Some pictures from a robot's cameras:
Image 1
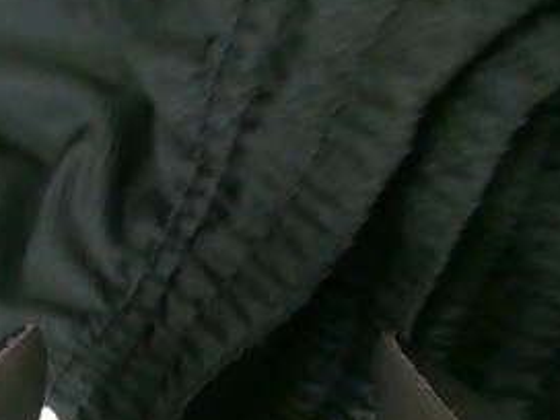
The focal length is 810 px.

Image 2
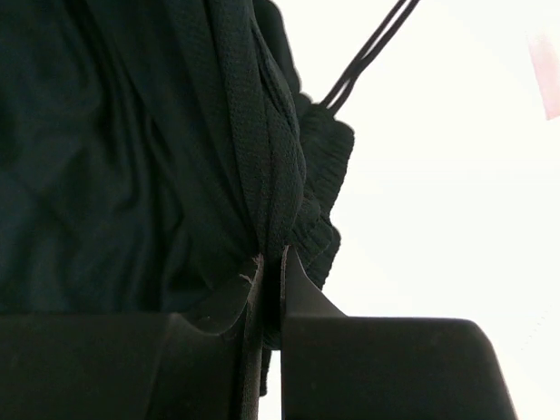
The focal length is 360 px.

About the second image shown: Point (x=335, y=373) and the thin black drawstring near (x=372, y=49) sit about 30.3 centimeters from each other.
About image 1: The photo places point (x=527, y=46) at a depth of 12.5 centimeters.
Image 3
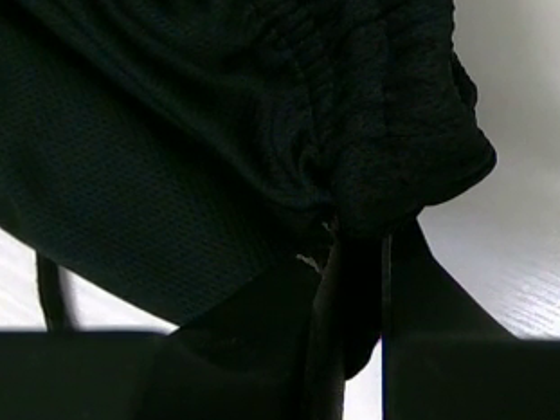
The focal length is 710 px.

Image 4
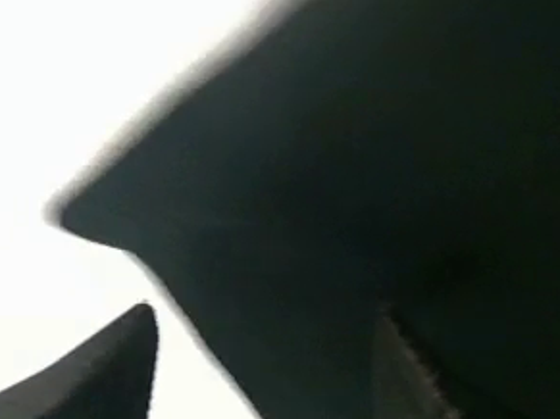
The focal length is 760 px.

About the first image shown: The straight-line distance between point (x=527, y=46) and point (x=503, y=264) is 4.2 centimeters.
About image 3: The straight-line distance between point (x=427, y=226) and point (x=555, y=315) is 3.9 centimeters.
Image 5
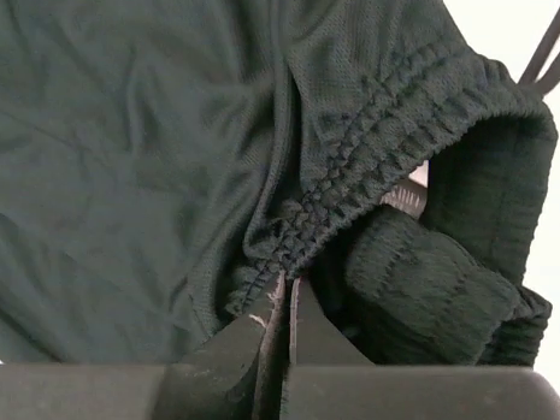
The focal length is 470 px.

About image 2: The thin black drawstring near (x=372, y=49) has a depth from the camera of 28.7 centimeters.
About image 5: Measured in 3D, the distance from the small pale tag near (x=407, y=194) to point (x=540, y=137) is 4.9 centimeters.
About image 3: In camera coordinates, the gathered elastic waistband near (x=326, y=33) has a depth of 14.4 centimeters.
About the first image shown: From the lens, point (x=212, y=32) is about 13.7 centimeters away.
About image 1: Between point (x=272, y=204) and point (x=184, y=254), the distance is 1.9 centimeters.
